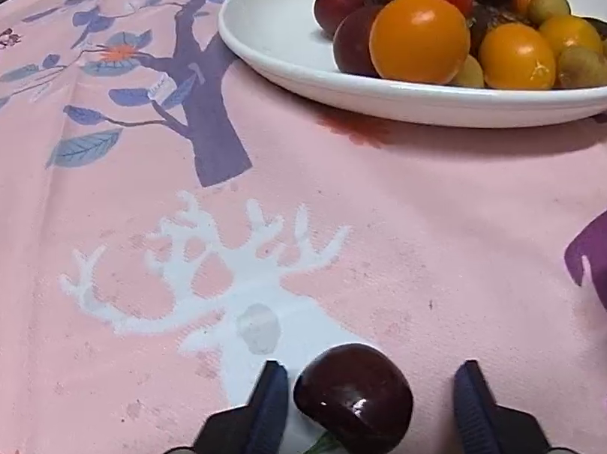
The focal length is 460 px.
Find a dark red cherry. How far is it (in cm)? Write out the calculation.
Location: (355, 401)
Edges: (314, 358), (403, 437)
Apparent size = √((403 − 314)² + (437 − 358)²) = 119 px
Actual size ≈ 2.8 cm
Depth = focal length × actual size / apparent size = 460 × 2.8 / 119 = 10.8 cm
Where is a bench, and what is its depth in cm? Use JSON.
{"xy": [1, 293], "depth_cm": 13.8}
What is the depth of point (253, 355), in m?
0.131
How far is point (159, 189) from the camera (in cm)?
17.5
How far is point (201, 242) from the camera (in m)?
0.157
